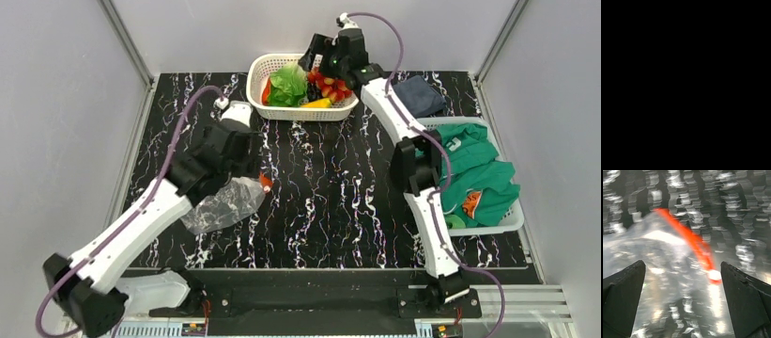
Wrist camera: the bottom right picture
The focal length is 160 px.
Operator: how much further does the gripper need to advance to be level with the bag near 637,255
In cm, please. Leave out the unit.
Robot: 14.1
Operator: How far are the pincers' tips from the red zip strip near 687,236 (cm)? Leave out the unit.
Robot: 23.7
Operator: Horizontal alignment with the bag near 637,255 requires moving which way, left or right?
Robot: left
